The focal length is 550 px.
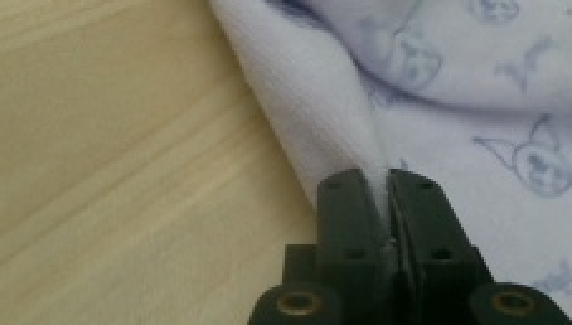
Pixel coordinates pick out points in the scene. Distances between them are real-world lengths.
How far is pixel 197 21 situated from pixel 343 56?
0.046 meters

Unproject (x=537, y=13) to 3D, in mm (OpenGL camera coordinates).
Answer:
(83, 49, -177)

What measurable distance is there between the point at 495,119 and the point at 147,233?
0.329ft

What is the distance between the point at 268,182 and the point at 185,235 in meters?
0.023

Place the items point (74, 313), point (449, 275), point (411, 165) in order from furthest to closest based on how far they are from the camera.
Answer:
1. point (411, 165)
2. point (74, 313)
3. point (449, 275)

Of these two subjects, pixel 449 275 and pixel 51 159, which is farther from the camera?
pixel 51 159

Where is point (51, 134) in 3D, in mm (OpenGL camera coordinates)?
(-54, 6, -129)

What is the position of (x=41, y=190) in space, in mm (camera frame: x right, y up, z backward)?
(-53, -6, -122)

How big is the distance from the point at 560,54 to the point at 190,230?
0.126 m

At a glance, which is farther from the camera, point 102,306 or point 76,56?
point 76,56

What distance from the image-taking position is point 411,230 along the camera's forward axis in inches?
3.30

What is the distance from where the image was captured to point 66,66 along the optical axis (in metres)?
0.140

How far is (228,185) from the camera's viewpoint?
132 mm

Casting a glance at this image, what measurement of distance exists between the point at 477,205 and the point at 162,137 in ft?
0.260

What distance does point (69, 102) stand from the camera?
13.5 cm

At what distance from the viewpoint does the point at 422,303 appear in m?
0.076

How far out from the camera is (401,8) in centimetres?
15.9

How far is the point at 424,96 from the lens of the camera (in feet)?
0.479

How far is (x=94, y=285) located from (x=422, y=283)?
70 mm

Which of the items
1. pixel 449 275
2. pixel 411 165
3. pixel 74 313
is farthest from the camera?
pixel 411 165

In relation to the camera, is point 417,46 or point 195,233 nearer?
point 195,233

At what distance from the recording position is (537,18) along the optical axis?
0.175m

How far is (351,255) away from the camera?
0.080m
